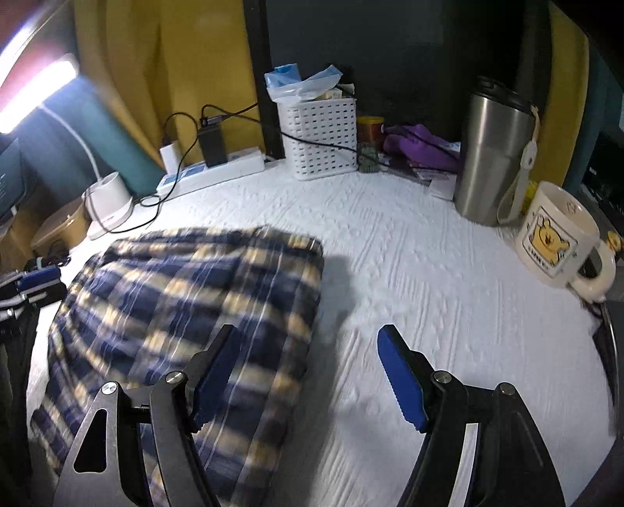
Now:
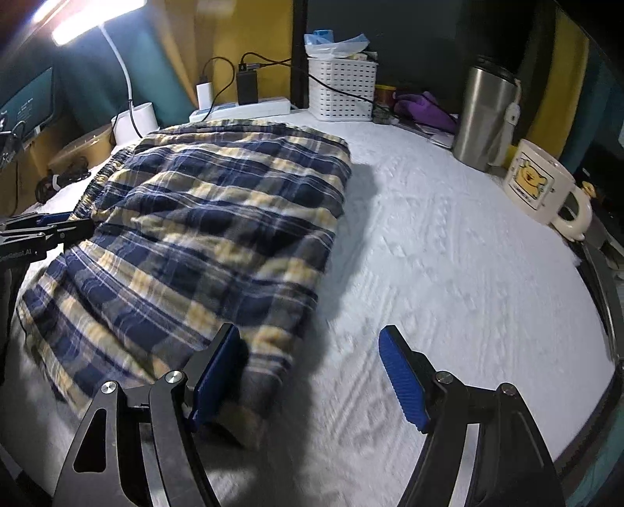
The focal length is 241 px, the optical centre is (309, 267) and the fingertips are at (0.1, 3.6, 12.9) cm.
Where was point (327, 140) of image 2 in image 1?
[291, 248]
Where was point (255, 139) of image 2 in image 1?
[207, 257]
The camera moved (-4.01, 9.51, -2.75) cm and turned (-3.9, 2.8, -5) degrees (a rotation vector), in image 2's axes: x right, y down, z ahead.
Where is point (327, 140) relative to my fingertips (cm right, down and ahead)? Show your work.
Match in image 1: (291, 248)
Lens distortion: too large to triangulate
Depth: about 21.2 cm
Right of the camera: about 1.7 cm
Down from the camera: about -12.5 cm
From the fingertips = (right, down, depth) - fingertips = (1.7, -12.5, 21.2) - (0.1, 3.6, 12.9) = (1.6, -16.1, 8.3) cm
Would the fingertips close on that exact spot? no
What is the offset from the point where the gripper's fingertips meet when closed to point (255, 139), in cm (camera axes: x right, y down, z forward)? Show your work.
Match in image 1: (207, 257)
Lens distortion: too large to triangulate
Depth: about 19.8 cm
Right of the camera: about -5.1 cm
Down from the camera: about -12.0 cm
From the fingertips = (right, down, depth) - fingertips = (-5.1, -12.0, 19.8) - (0.1, 3.6, 12.9) = (-5.2, -15.6, 6.9) cm
Would the fingertips close on that exact spot? no
